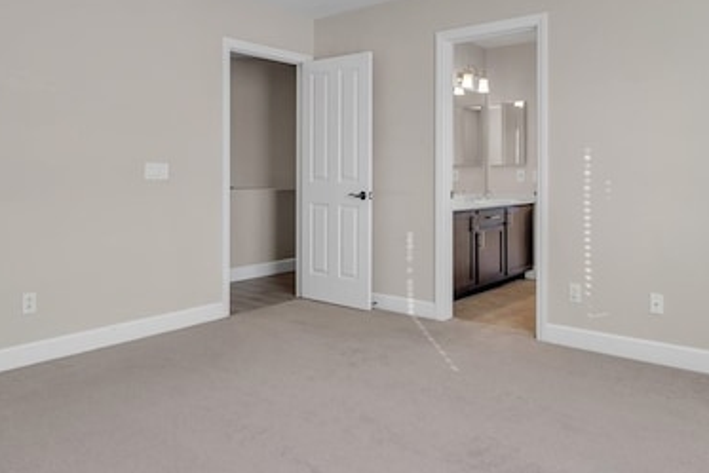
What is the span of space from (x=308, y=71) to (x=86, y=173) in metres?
2.12

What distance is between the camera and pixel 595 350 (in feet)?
12.3

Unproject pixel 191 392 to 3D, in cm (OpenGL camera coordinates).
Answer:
(-83, -79, -318)

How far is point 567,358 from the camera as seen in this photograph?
362cm

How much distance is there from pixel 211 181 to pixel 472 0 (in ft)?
7.80

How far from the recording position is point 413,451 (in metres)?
2.48

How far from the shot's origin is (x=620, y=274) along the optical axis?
3603 millimetres

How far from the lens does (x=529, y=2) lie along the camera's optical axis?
386 cm

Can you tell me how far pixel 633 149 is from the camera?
3483mm

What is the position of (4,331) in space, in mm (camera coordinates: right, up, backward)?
(-1990, -528, -3581)

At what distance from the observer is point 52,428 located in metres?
2.77

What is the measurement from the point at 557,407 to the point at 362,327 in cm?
177

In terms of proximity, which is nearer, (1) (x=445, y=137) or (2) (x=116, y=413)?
(2) (x=116, y=413)

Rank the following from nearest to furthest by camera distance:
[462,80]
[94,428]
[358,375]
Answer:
1. [94,428]
2. [358,375]
3. [462,80]

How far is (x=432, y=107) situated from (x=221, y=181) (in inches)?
68.2

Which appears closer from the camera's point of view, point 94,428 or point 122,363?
point 94,428

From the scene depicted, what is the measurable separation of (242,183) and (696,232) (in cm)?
486

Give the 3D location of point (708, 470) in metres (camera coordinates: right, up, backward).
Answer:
(1.34, -0.88, -2.25)

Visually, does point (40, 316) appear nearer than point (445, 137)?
Yes

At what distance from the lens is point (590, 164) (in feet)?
12.1

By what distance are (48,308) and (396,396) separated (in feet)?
7.22

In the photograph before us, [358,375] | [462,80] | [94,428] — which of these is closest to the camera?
[94,428]

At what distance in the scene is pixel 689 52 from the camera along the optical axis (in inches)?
126
